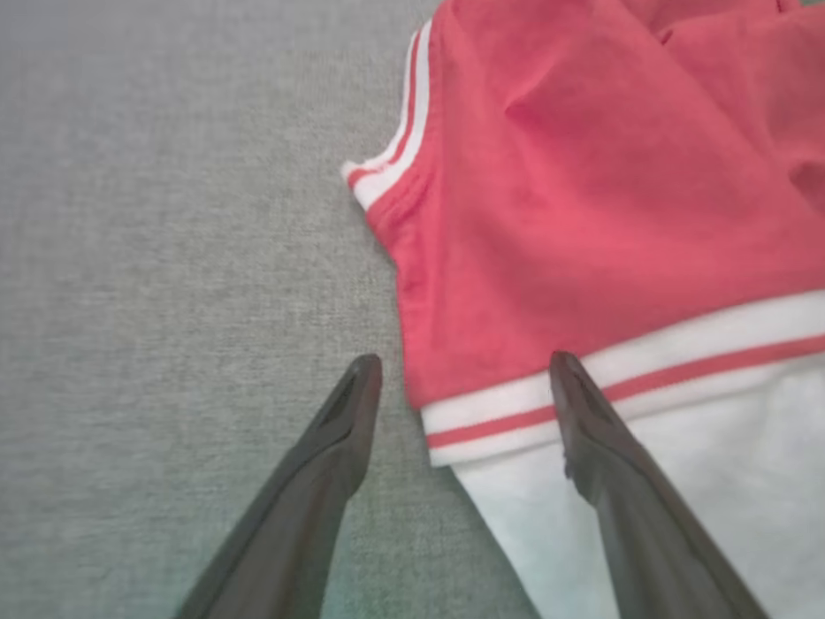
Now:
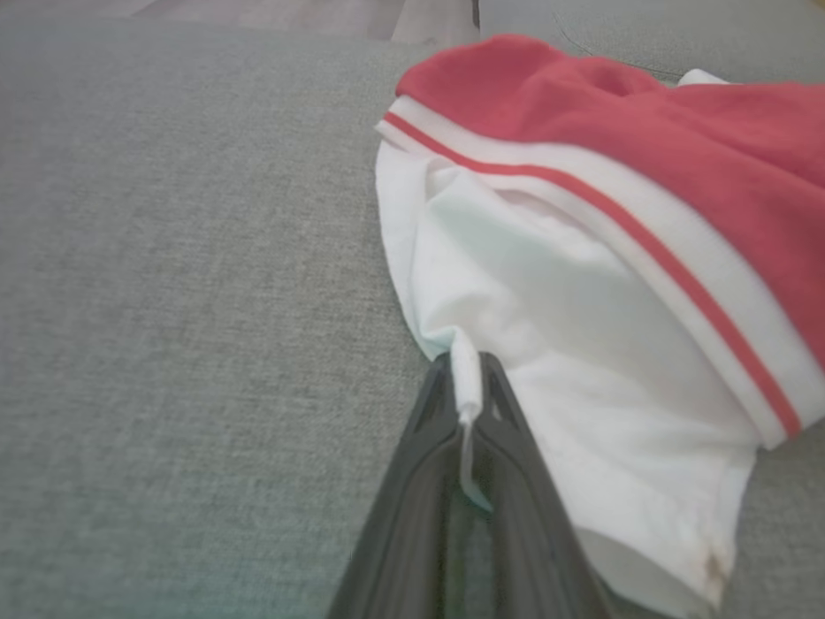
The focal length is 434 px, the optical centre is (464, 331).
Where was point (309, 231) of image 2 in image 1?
[108, 147]
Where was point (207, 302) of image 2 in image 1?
[16, 223]
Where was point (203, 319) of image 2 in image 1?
[14, 238]
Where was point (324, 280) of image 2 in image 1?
[121, 192]
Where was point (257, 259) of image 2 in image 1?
[59, 179]
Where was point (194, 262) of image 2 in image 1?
[2, 188]
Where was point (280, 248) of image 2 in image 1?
[80, 166]
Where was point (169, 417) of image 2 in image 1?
out of view
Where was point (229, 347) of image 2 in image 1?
[38, 259]
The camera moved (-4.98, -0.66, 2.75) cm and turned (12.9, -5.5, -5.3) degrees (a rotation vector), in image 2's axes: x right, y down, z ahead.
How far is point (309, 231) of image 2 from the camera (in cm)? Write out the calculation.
In image 1: (108, 147)
Lens distortion: too large to triangulate
Depth by eye ≈ 12.6 cm
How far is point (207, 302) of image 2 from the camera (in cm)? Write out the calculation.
In image 1: (16, 223)
Lens distortion: too large to triangulate
Depth by eye ≈ 10.6 cm
